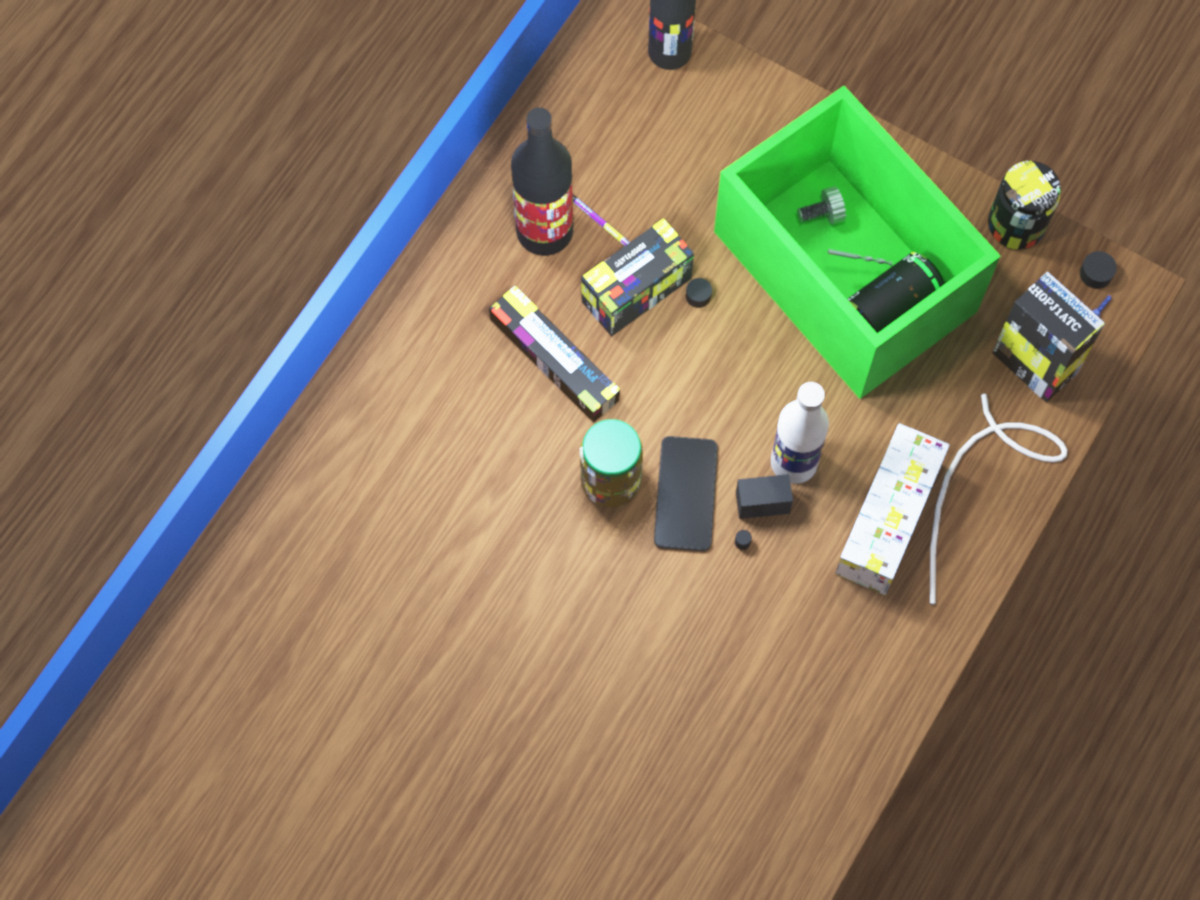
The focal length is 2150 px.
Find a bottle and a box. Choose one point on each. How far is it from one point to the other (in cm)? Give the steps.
Bottle: at (542, 188), depth ≈ 265.5 cm
Box: at (892, 509), depth ≈ 263.7 cm
Offset across the image ≈ 58.3 cm
Depth offset = 265.5 − 263.7 = 1.8 cm
Total distance = √(offset across the image² + depth offset²) = √(58.3² + 1.8²) = 58.3 cm
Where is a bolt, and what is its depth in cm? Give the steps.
Location: (825, 207)
Opposite edges: (798, 217), (842, 202)
Apparent size = √((842 − 798)² + (217 − 202)²) = 46 px
Physical size ≈ 6.1 cm
Distance = focal length × physical size ÷ apparent size = 2150 × 6.1 ÷ 46 = 285.1 cm
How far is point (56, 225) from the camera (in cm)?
360.2
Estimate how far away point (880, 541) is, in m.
2.622
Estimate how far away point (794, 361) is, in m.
2.781
